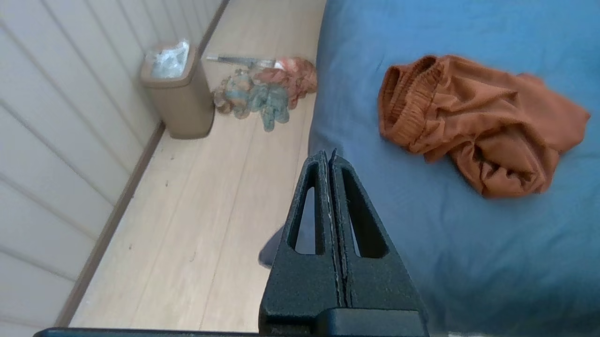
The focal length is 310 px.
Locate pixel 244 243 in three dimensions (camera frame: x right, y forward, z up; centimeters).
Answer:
(-18.3, 100.3, -22.7)

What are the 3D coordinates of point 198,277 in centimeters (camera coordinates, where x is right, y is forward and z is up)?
(-31.7, 94.6, -32.1)

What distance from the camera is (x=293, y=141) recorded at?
48.61 inches

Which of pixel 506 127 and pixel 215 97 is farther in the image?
pixel 215 97

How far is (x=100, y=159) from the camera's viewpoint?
96.5 cm

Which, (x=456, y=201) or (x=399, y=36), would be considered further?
(x=399, y=36)

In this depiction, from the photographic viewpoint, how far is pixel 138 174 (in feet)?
3.743

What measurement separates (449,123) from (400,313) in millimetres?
402

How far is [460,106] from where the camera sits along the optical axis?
419 mm

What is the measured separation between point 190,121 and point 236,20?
86.5 centimetres

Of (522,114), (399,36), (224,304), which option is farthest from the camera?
(224,304)

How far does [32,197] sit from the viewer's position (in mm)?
748

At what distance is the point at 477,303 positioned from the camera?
41.9 centimetres

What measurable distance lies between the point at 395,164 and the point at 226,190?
792 millimetres

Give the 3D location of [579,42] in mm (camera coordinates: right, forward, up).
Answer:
(571, 620, 271)

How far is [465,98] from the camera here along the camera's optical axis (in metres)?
0.438

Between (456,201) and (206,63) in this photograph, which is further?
(206,63)

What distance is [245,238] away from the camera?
3.318 feet

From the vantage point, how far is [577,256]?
15.46 inches

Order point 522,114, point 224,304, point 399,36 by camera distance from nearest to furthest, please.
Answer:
point 522,114, point 399,36, point 224,304

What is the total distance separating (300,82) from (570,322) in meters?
1.197

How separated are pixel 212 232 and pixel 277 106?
1.978 feet

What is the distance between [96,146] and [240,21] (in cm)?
113.5
